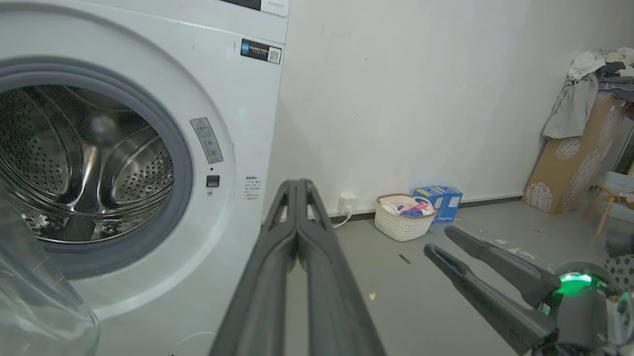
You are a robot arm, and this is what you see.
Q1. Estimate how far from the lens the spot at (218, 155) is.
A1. About 0.47 metres.

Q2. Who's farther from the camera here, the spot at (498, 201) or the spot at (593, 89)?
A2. The farther one is the spot at (498, 201).

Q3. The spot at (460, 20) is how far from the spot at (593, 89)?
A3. It comes to 1.22 metres.

